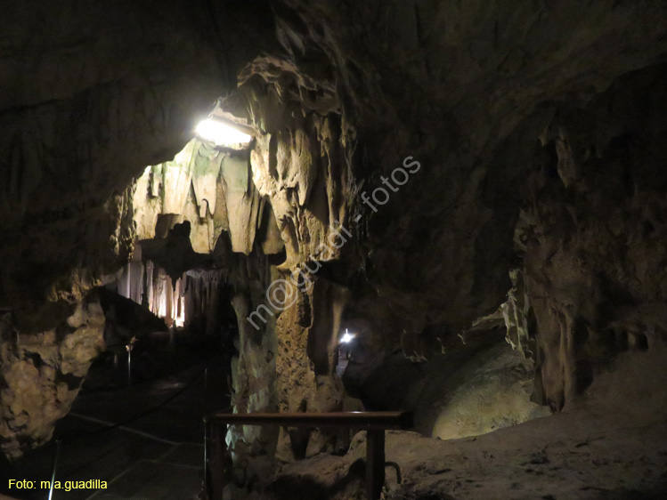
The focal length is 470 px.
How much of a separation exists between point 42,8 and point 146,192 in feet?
9.55

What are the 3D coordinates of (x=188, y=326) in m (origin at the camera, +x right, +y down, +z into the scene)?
(-4.64, 2.43, 14.91)

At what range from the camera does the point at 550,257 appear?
4334 millimetres

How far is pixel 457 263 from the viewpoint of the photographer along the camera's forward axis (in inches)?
141

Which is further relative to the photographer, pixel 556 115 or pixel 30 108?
pixel 556 115

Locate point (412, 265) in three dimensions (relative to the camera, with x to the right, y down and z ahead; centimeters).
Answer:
(60, 12, 351)

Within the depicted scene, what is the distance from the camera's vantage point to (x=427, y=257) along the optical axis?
3499 mm

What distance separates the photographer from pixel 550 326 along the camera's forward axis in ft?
14.6

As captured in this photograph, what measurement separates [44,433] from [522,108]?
5770 mm

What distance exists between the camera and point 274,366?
264 inches

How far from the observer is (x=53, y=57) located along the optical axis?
9.06ft

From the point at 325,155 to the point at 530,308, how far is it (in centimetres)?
273

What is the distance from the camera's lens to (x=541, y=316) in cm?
461

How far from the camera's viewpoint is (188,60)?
329 centimetres

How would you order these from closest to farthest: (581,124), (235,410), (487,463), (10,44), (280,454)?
(10,44)
(487,463)
(581,124)
(280,454)
(235,410)

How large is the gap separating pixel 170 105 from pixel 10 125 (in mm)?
975

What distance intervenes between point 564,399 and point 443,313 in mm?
1543

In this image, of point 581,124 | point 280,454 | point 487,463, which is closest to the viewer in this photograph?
point 487,463

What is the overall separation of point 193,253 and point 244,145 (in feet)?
24.4

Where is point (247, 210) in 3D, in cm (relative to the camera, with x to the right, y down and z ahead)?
(-111, -51, 597)

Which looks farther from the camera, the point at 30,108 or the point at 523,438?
the point at 523,438

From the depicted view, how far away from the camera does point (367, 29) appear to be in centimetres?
286

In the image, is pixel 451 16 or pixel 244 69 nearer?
pixel 451 16
